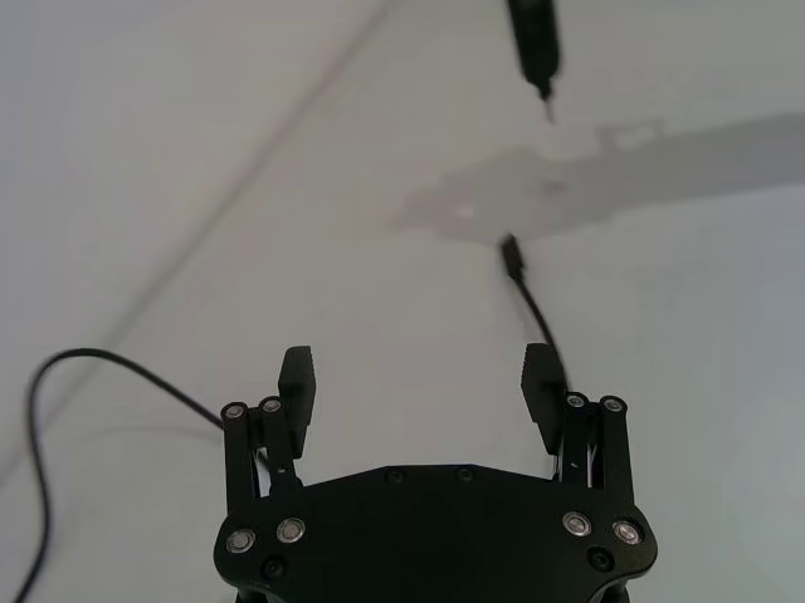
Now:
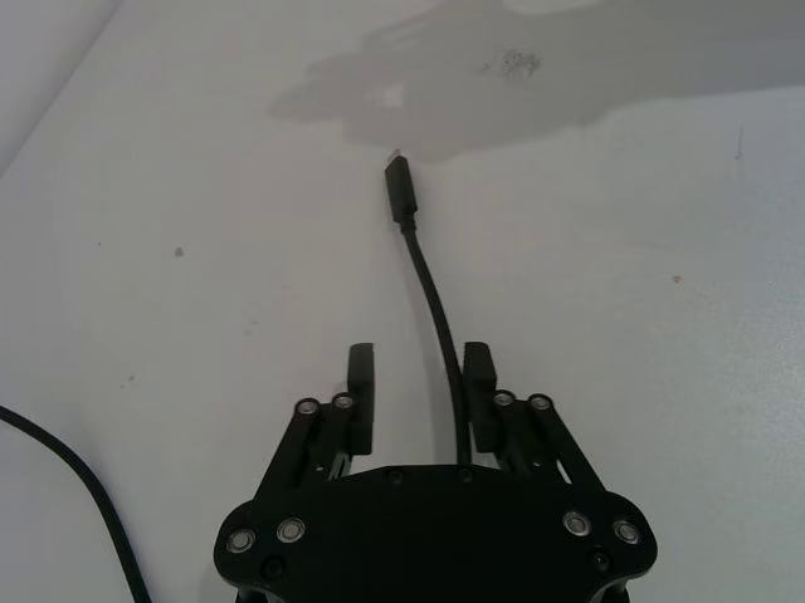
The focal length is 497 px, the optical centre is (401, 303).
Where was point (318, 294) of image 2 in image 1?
[424, 332]
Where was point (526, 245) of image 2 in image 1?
[563, 296]
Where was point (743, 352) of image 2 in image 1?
[714, 352]
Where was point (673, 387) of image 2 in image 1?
[669, 374]
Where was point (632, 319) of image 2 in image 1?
[638, 336]
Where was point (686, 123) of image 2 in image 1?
[662, 223]
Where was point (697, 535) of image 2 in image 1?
[694, 458]
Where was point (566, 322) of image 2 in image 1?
[594, 339]
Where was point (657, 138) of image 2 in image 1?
[644, 232]
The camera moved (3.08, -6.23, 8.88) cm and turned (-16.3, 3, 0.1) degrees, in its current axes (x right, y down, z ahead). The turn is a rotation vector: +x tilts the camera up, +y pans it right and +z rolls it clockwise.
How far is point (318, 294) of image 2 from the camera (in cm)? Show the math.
Same point in image 1: (424, 332)
Lens distortion: small
Corrected for the turn = (424, 332) rotated by (16.3, -3, -0.1) degrees = (398, 189)
Disparity in y = 189 - 294 = -105 px
Pixels from centre = 189 - 303 = -114 px
Depth = (focal length * move down - pixels from centre * move ahead) / disparity = (497 * (-6.23) - (-114) * 8.88) / (-105) = (-3096.31 - (-1012.32)) / (-105) = -2083.99 / (-105) = 19.8 cm
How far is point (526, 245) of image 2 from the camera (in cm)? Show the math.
Same point in image 1: (563, 296)
Lens distortion: small
Corrected for the turn = (563, 296) rotated by (16.3, -3, -0.1) degrees = (541, 151)
Disparity in y = 151 - 245 = -94 px
Pixels from centre = 151 - 303 = -152 px
Depth = (focal length * move down - pixels from centre * move ahead) / disparity = (497 * (-6.23) - (-152) * 8.88) / (-94) = (-3096.31 - (-1349.76)) / (-94) = -1746.55 / (-94) = 18.6 cm
